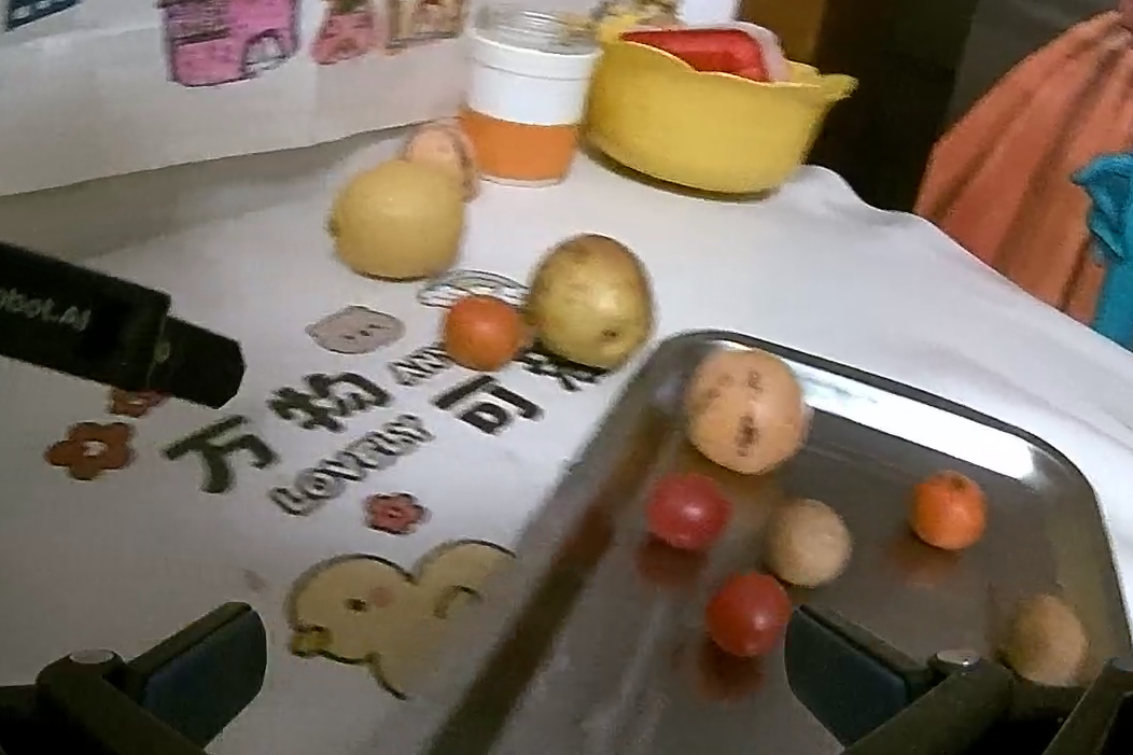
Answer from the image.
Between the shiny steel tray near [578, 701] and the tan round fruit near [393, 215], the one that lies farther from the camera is the tan round fruit.
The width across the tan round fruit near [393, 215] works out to 5.9 cm.
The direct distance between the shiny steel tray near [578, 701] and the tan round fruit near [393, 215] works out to 22.6 cm.
